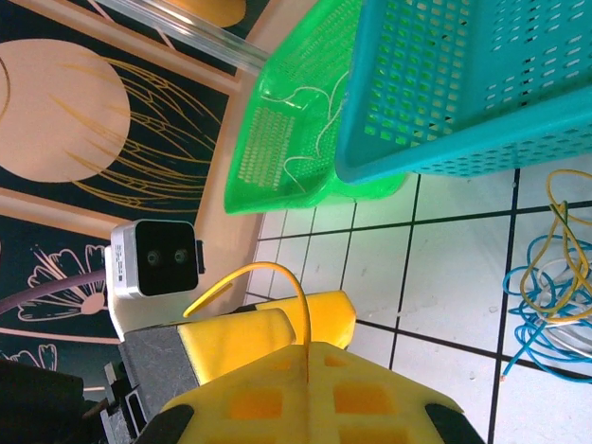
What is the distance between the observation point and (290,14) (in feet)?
2.228

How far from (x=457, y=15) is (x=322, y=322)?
1.002 feet

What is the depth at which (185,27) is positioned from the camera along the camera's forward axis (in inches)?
29.04

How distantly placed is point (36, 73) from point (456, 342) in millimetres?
753

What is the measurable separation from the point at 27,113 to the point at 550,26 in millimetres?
733

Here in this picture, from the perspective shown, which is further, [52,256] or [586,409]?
[52,256]

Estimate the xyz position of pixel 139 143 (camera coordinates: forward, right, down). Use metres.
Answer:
(0.707, -0.295, -0.148)

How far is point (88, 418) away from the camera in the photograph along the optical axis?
0.210m

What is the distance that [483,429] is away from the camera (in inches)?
9.45

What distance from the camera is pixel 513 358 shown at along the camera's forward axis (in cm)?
22.6

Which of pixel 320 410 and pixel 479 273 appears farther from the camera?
pixel 479 273

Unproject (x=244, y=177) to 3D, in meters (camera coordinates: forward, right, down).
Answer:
(0.635, -0.086, -0.075)

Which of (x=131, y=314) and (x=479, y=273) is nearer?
(x=131, y=314)

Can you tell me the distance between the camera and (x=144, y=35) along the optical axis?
0.723 metres

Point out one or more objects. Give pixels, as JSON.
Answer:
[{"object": "yellow cable", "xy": [304, 305]}]

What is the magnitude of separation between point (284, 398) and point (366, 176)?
0.651ft

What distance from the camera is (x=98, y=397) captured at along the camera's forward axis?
2.108 feet

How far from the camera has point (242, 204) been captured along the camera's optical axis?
56.8 cm
